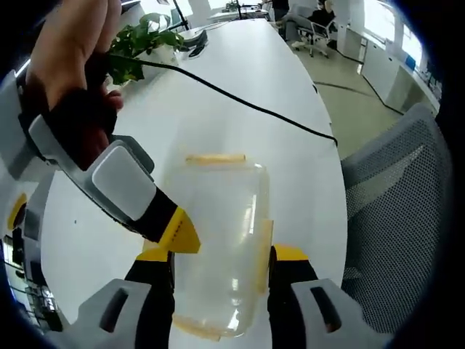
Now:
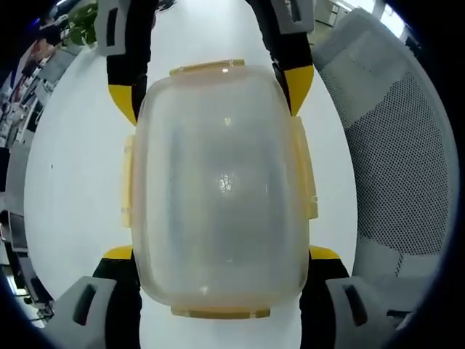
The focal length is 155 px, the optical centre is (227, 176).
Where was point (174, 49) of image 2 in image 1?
[188, 149]
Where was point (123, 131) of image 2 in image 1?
[139, 247]
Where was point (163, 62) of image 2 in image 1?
[176, 170]
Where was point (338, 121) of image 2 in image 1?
[341, 275]
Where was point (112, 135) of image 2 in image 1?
[130, 244]
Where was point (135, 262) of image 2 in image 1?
on the gripper
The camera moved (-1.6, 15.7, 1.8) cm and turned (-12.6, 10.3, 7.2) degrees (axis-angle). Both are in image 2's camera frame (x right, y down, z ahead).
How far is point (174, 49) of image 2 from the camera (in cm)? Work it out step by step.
In image 1: (188, 149)
Lens distortion: too large to triangulate
Depth ≈ 21.0 cm
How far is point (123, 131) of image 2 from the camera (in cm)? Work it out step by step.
In image 1: (139, 247)
Lens distortion: too large to triangulate
Depth ≈ 17.9 cm
